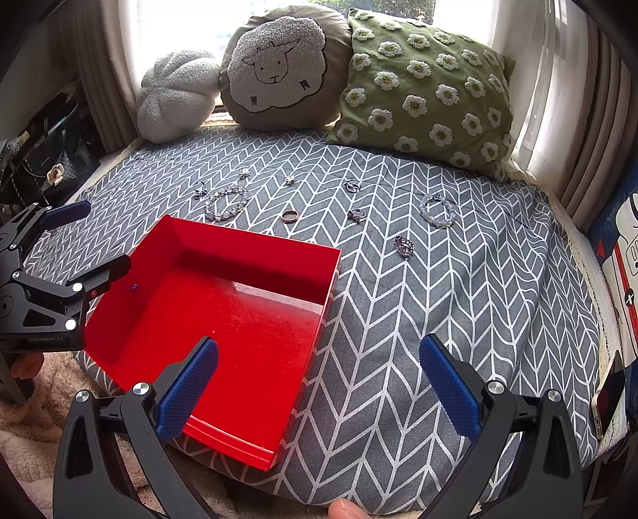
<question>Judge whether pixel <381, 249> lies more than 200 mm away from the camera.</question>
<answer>Yes.</answer>
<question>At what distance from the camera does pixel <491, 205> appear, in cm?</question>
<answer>34.1</answer>
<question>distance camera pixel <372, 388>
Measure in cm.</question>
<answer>18.0</answer>
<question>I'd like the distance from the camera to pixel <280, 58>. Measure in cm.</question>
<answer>37.2</answer>
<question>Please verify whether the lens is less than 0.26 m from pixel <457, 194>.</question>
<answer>No.</answer>
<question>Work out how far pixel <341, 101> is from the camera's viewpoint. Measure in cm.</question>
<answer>41.6</answer>
